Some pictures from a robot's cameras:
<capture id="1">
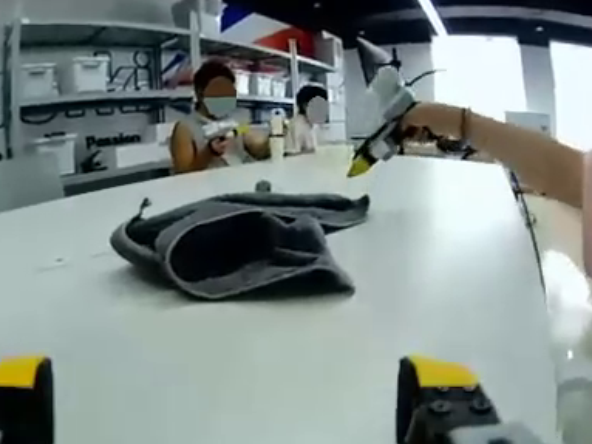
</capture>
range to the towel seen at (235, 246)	0.389 metres.
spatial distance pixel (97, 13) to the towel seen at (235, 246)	3.041 metres.
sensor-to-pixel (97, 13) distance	2.080 metres.
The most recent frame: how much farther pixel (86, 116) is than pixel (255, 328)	1.814 metres.
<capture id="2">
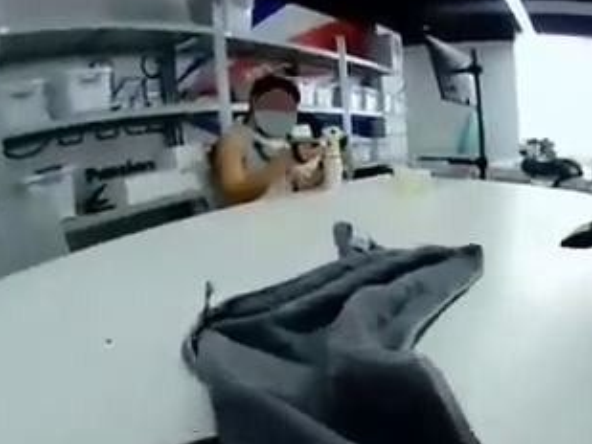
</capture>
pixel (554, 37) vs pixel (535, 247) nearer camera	Pixel (535, 247).
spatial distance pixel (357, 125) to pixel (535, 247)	4.151 metres.
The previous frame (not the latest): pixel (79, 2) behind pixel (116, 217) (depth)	1.273 metres.
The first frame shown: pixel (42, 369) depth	0.076 metres.
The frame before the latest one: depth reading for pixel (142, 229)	0.383 metres.
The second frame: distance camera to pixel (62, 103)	1.842 metres.
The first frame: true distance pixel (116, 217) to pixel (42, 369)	0.637 metres.
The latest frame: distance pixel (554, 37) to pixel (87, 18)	5.931 metres.
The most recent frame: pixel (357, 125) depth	4.687 metres.
